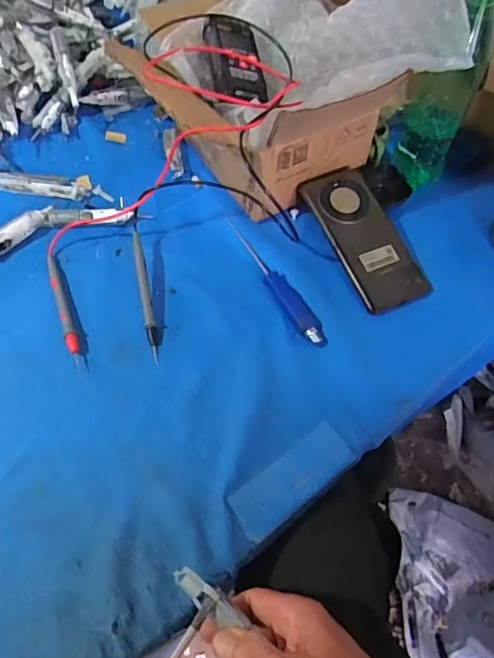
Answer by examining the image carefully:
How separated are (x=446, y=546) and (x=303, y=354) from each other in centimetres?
67.5

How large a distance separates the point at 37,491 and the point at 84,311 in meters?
0.177

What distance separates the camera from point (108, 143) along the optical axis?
65.7cm

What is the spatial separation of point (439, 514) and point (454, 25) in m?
0.842

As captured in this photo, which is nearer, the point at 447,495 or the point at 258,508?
the point at 258,508

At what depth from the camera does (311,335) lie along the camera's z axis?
0.494 m

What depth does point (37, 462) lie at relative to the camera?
0.436 m

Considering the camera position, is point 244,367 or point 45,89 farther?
point 45,89

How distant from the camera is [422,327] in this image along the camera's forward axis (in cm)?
51.7

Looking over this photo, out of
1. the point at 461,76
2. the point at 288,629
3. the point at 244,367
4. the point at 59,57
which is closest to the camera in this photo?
the point at 288,629

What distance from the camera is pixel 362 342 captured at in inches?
19.86

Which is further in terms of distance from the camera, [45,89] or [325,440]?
[45,89]

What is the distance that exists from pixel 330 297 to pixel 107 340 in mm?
223

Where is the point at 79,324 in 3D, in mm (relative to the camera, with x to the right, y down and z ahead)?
(-164, -4, 507)

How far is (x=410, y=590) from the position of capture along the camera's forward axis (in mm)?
911

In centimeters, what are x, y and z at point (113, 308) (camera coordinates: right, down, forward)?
(-13.3, -2.0, 51.7)

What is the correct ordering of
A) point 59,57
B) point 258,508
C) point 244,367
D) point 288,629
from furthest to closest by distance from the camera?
point 59,57 > point 244,367 > point 258,508 > point 288,629

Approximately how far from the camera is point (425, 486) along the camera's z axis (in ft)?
3.359

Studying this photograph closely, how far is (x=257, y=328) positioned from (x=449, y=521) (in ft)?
2.320

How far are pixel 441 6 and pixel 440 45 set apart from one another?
0.029 metres

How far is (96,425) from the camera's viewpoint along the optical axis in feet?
1.494

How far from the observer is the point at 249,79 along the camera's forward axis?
22.49 inches

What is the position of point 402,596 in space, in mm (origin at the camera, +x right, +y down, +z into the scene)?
(272, 468, 907)
